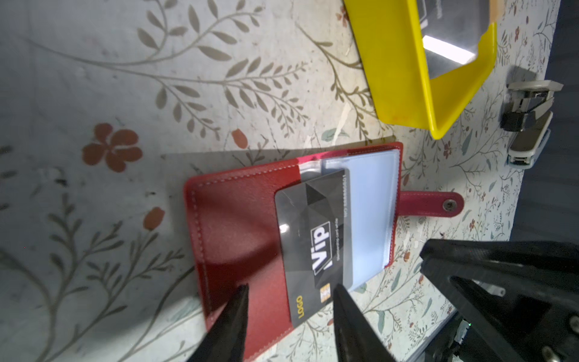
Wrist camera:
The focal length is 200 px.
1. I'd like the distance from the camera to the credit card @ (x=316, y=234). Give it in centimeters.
11.4 cm.
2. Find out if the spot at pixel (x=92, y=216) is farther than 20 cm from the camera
No.
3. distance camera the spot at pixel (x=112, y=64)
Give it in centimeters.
7.0 cm.
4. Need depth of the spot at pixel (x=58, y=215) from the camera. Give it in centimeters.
7.0 cm.
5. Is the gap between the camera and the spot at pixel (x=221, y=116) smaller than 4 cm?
No.
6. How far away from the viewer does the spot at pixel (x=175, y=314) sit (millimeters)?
97 mm.
